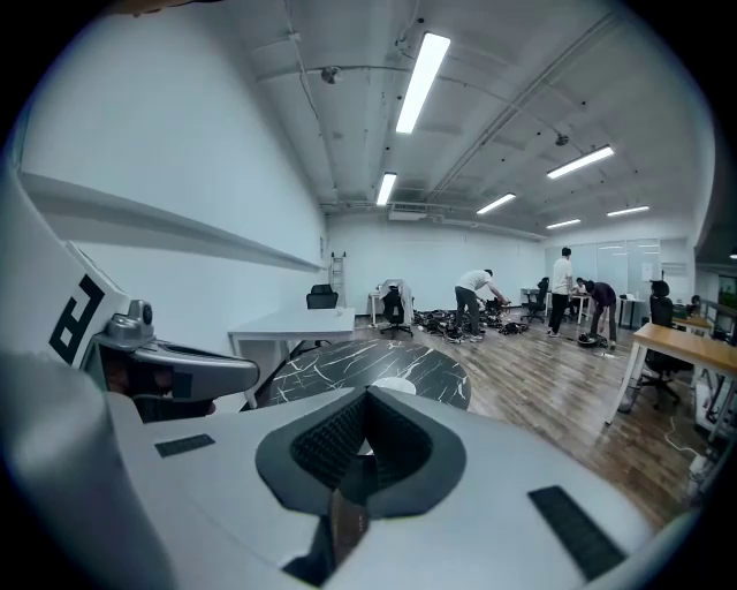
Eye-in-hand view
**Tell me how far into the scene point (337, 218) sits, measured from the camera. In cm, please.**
Its depth is about 461.5 centimetres.

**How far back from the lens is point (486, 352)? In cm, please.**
The depth is 228.9 centimetres.

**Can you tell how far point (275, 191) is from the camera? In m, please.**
1.638 metres.

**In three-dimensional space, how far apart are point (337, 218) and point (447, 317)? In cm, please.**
approx 396.7 centimetres

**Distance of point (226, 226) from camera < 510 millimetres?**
nope

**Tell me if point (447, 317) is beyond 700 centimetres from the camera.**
nope

